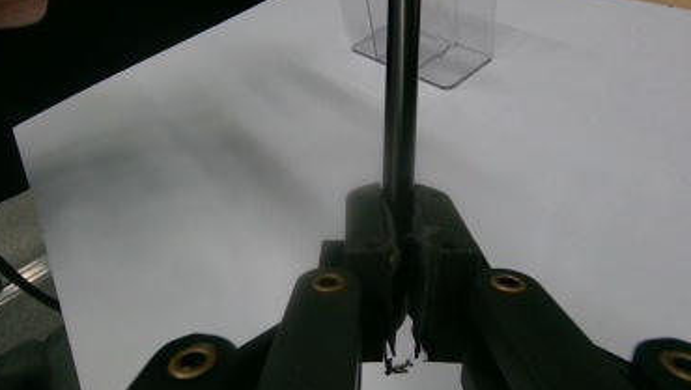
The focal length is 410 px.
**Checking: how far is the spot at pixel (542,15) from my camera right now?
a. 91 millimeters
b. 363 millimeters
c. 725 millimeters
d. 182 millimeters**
b. 363 millimeters

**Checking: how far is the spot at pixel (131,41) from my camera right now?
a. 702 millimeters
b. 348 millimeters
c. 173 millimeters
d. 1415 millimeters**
a. 702 millimeters

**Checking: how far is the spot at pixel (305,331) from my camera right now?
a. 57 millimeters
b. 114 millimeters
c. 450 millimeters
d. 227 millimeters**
a. 57 millimeters

